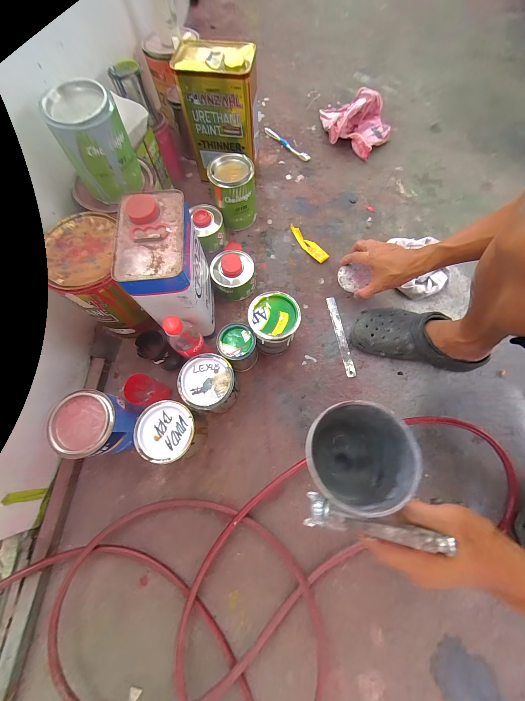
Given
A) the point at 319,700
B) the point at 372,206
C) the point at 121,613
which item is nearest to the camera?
the point at 319,700

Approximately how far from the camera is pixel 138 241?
39.4cm

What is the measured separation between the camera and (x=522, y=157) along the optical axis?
750 millimetres

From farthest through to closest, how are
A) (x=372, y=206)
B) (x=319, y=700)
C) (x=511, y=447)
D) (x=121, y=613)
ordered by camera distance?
(x=372, y=206)
(x=511, y=447)
(x=121, y=613)
(x=319, y=700)

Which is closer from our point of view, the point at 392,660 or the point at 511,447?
the point at 392,660

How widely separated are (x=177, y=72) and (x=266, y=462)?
2.753ft

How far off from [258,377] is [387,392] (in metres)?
0.28

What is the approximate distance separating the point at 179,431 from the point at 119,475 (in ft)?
0.64

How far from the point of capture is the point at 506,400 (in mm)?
540

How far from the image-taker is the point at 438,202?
28.07 inches

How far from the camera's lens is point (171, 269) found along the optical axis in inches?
14.83

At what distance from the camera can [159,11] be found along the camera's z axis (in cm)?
70.5

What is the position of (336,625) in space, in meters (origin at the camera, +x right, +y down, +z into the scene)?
(0.124, 0.460, 0.430)

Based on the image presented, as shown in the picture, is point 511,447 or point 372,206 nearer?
point 511,447

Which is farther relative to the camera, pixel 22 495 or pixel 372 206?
pixel 372 206

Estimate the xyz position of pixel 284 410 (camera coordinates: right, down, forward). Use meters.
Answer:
(0.046, 0.126, 0.543)

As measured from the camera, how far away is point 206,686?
40.2 cm

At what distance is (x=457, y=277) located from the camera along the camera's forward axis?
0.63m

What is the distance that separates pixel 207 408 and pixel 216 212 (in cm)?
49.7

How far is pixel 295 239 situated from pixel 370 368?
38.8 centimetres

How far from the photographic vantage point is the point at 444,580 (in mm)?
233

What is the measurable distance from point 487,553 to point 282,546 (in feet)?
1.10

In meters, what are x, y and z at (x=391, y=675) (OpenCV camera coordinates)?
(0.204, 0.515, 0.407)
